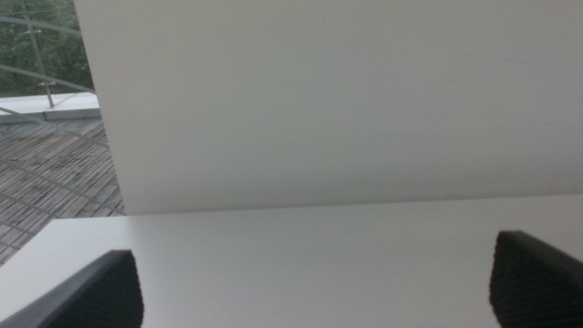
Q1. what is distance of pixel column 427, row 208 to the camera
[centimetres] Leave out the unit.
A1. 57.8

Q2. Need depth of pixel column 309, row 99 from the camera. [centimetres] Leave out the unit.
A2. 60.1

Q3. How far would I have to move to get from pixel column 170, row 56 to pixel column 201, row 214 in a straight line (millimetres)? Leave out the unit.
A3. 212

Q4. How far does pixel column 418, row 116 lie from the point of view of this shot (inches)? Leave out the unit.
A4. 23.7

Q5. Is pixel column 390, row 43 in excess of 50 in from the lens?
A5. no

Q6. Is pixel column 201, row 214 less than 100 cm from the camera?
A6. yes

